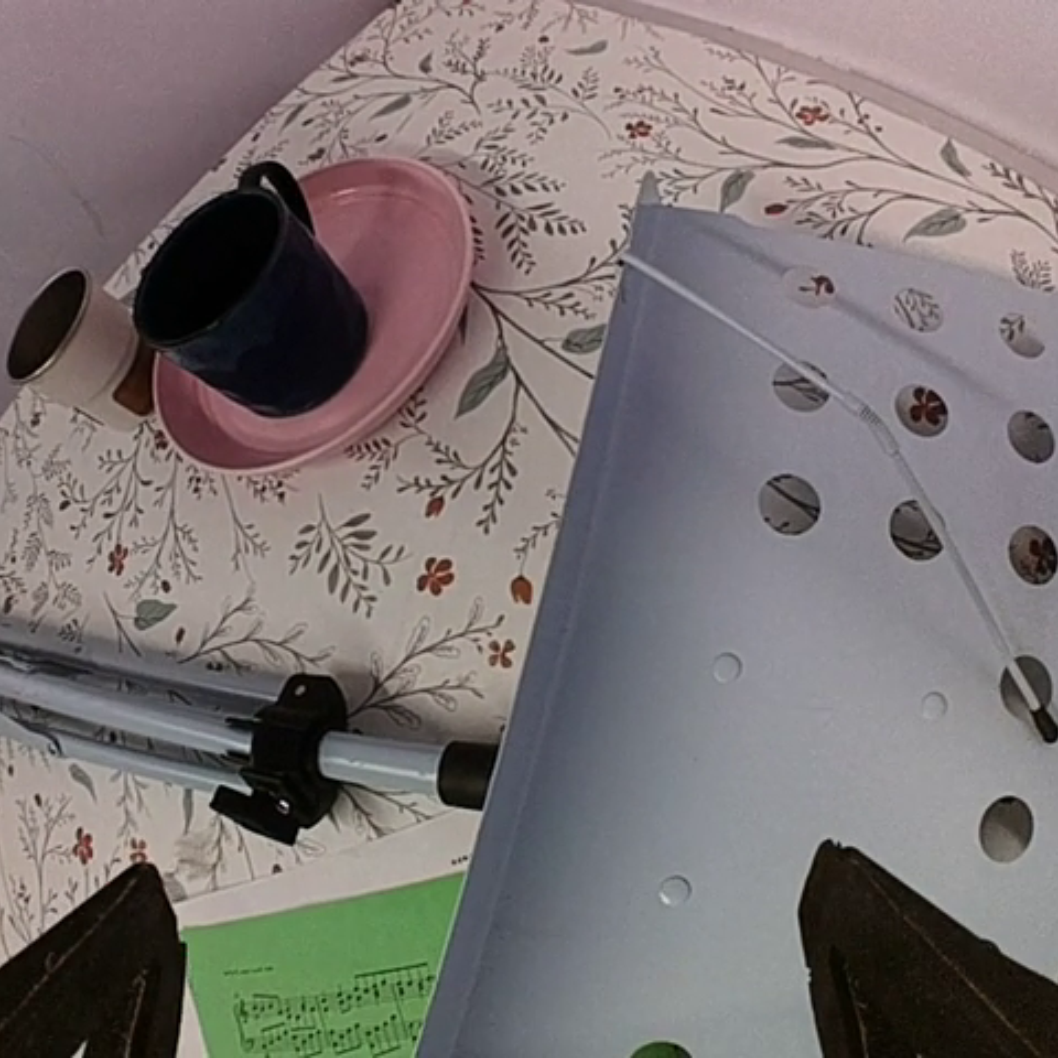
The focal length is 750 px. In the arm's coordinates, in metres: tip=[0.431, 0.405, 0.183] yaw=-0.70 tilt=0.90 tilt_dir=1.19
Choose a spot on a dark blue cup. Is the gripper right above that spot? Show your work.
Dark blue cup: at (247, 303)
Going straight down, the gripper lands at: (643, 858)
Error right in the image ≈ -0.134 m
Error up in the image ≈ 0.209 m
Image right, in the arm's axes = (cos(yaw), sin(yaw)) = (cos(-0.70), sin(-0.70)) = (0.765, -0.644)
Image up, in the arm's axes = (-sin(yaw), cos(yaw)) = (0.644, 0.765)
Move = error right · image right + error up · image up = -0.134 · (0.765, -0.644) + 0.209 · (0.644, 0.765) = (0.032, 0.246) m
Target = tip + move = (0.431, 0.405) + (0.032, 0.246) = (0.463, 0.651) m
Length of the move = √(0.032² + 0.246²) = 0.248 m
Lined up (within 0.02 m)? 0.248 ≥ 0.02, so no
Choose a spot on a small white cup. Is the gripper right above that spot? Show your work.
Small white cup: at (76, 347)
Going straight down, the gripper lands at: (643, 858)
Error right in the image ≈ -0.272 m
Error up in the image ≈ 0.243 m
Image right, in the arm's axes = (cos(yaw), sin(yaw)) = (cos(-0.70), sin(-0.70)) = (0.765, -0.644)
Image up, in the arm's axes = (-sin(yaw), cos(yaw)) = (0.644, 0.765)
Move = error right · image right + error up · image up = -0.272 · (0.765, -0.644) + 0.243 · (0.644, 0.765) = (-0.052, 0.361) m
Target = tip + move = (0.431, 0.405) + (-0.052, 0.361) = (0.379, 0.766) m
Length of the move = √((-0.052)² + 0.361²) = 0.365 m
Lined up (within 0.02 m)? 0.365 ≥ 0.02, so no
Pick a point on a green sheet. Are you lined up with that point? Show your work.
Green sheet: at (327, 979)
Going straight down, the gripper lands at: (643, 858)
Error right in the image ≈ -0.144 m
Error up in the image ≈ -0.057 m
Image right, in the arm's axes = (cos(yaw), sin(yaw)) = (cos(-0.70), sin(-0.70)) = (0.765, -0.644)
Image up, in the arm's axes = (-sin(yaw), cos(yaw)) = (0.644, 0.765)
Move = error right · image right + error up · image up = -0.144 · (0.765, -0.644) + (-0.057) · (0.644, 0.765) = (-0.147, 0.049) m
Target = tip + move = (0.431, 0.405) + (-0.147, 0.049) = (0.284, 0.454) m
Length of the move = √((-0.147)² + 0.049²) = 0.155 m
Lined up (within 0.02 m)? 0.155 ≥ 0.02, so no
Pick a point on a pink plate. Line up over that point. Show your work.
Pink plate: at (389, 219)
Going straight down, the gripper lands at: (643, 858)
Error right in the image ≈ -0.115 m
Error up in the image ≈ 0.319 m
Image right, in the arm's axes = (cos(yaw), sin(yaw)) = (cos(-0.70), sin(-0.70)) = (0.765, -0.644)
Image up, in the arm's axes = (-sin(yaw), cos(yaw)) = (0.644, 0.765)
Move = error right · image right + error up · image up = -0.115 · (0.765, -0.644) + 0.319 · (0.644, 0.765) = (0.117, 0.318) m
Target = tip + move = (0.431, 0.405) + (0.117, 0.318) = (0.548, 0.723) m
Length of the move = √(0.117² + 0.318²) = 0.339 m
Lined up before the move (within 0.02 m)? 0.339 ≥ 0.02, so no
